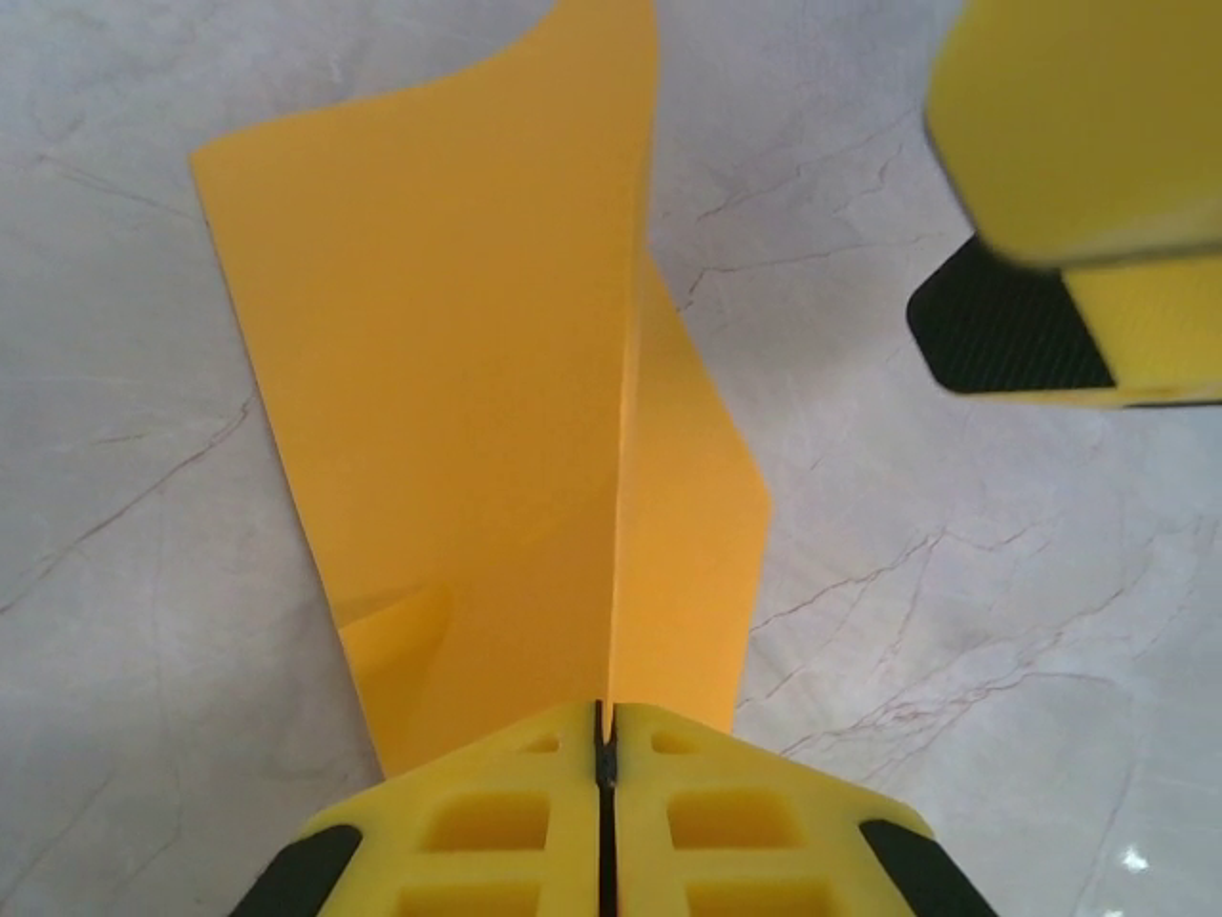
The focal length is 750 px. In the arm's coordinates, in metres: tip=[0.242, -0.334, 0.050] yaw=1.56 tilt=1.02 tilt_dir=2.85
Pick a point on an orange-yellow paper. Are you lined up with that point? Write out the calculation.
Orange-yellow paper: at (527, 491)
Spot straight below the gripper: (521, 775)
Offset right in the image ≈ -0.002 m
Offset up in the image ≈ 0.049 m
Image right, in the arm's axes = (cos(yaw), sin(yaw)) = (cos(1.56), sin(1.56)) = (0.011, 1.000)
Image up, in the arm's axes = (-sin(yaw), cos(yaw)) = (-1.000, 0.011)
Move = offset right × image right + offset up × image up = -0.002 × (0.011, 1.000) + 0.049 × (-1.000, 0.011) = (-0.049, -0.001) m
Goal = tip + move = (0.242, -0.334) + (-0.049, -0.001) = (0.193, -0.335) m
Distance to move = √((-0.049)² + (-0.001)²) = 0.049 m
Lined up (within 0.02 m)? 0.049 ≥ 0.02, so no
